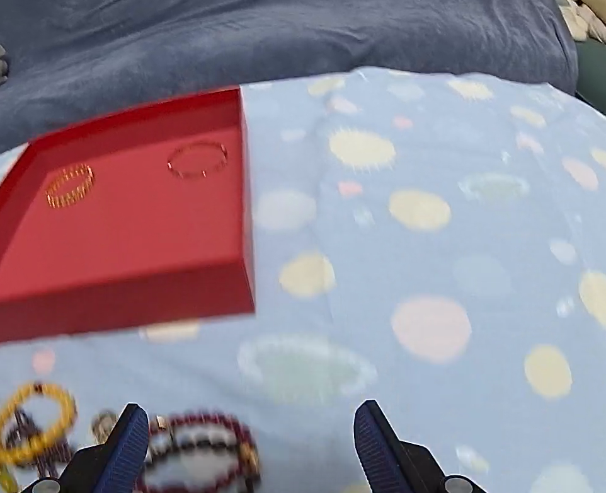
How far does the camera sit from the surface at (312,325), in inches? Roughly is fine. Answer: 9 inches.
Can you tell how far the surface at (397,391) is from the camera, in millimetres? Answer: 189 millimetres.
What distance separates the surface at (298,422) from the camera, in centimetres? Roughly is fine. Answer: 18 centimetres.
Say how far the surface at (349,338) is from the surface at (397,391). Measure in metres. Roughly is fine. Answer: 0.04 metres.
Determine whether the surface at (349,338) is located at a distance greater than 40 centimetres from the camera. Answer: No.
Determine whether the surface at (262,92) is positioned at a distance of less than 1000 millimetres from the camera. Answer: Yes.
